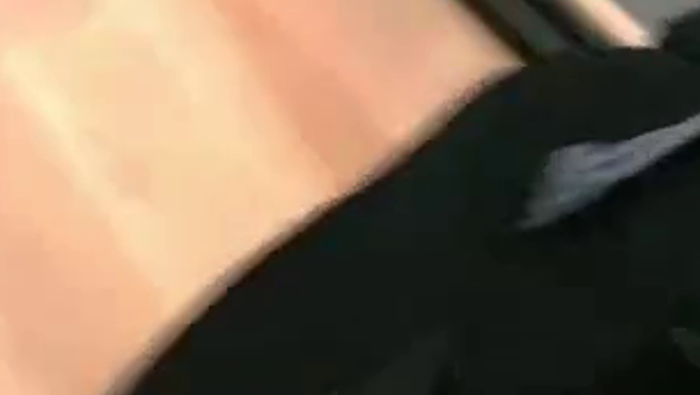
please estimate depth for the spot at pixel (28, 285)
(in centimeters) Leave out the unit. 24.9
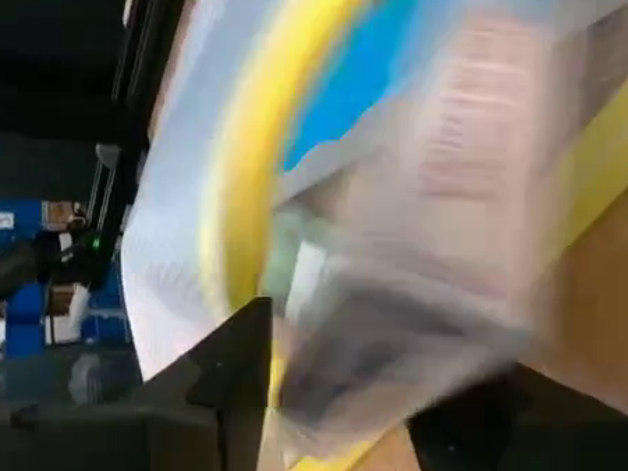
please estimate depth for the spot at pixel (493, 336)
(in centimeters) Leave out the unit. 6.9
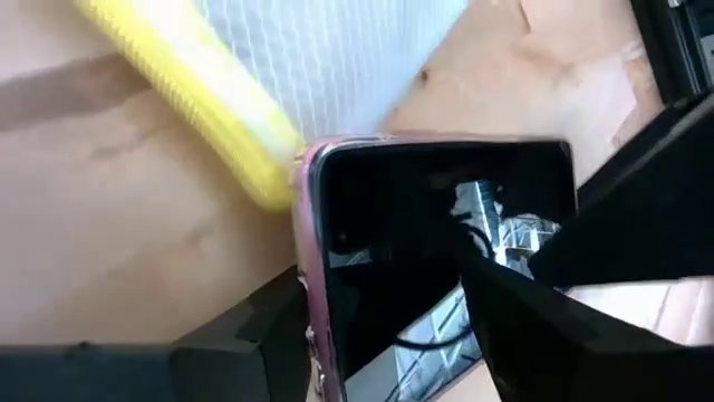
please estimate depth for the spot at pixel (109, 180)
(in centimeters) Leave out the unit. 8.2
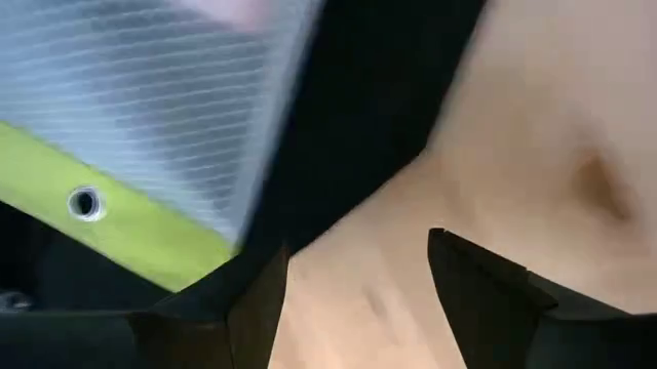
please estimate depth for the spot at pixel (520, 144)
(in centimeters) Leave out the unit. 11.2
